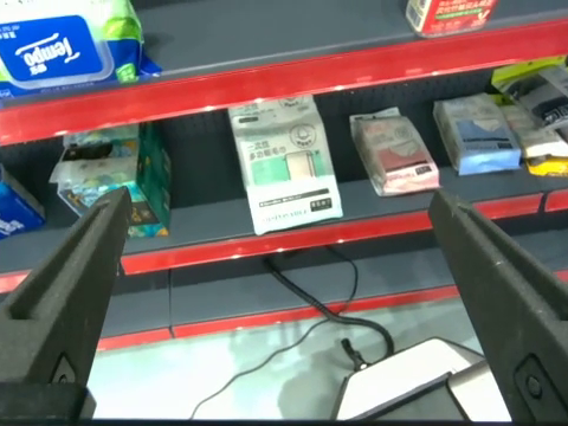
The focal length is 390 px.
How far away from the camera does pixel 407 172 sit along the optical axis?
2.577 feet

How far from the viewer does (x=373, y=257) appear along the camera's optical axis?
1111mm

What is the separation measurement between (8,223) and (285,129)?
589mm

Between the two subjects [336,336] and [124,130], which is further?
[336,336]

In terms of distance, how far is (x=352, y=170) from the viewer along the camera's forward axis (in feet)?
2.739

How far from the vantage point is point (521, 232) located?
1.157 meters

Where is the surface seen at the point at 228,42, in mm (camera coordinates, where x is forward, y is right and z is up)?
(441, -63, 194)

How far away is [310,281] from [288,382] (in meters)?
0.281

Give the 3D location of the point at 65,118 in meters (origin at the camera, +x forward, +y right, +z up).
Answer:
(0.414, -0.241, 0.104)

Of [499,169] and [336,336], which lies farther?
[336,336]

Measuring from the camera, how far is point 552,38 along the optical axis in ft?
1.478

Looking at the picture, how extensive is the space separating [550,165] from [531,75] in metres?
0.203

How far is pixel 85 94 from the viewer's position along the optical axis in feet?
1.318

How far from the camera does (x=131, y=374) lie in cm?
105.9

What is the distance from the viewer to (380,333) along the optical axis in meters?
1.097

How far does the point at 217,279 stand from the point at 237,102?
72.2 centimetres

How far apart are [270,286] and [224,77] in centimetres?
73.2

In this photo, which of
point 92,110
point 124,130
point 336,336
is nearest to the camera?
point 92,110

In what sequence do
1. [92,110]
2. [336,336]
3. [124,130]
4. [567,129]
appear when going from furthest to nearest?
1. [336,336]
2. [567,129]
3. [124,130]
4. [92,110]

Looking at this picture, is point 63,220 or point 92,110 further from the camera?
point 63,220

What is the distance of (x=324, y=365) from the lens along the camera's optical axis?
106.8cm

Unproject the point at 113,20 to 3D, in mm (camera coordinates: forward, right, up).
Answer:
(362, -163, 184)

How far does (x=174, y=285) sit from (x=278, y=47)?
2.623 feet
